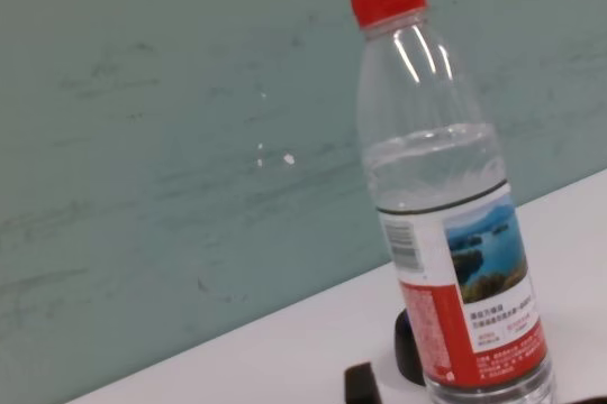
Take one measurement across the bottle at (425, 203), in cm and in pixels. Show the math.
Real span ≈ 5.8 cm
Edges: (380, 216), (506, 180)
Span in the image = √((506 − 380)² + (216 − 180)²) = 131 px
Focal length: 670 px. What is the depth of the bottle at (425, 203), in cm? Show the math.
Distance from the camera = focal length × real span ÷ span in the image = 670 × 5.8 ÷ 131 = 29.7 cm
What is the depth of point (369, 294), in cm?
57.0
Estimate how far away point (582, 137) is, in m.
0.730
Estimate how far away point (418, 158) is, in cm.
29.0
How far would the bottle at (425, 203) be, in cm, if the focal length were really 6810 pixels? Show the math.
Distance from the camera = focal length × real span ÷ span in the image = 6810 × 5.8 ÷ 131 = 301.5 cm
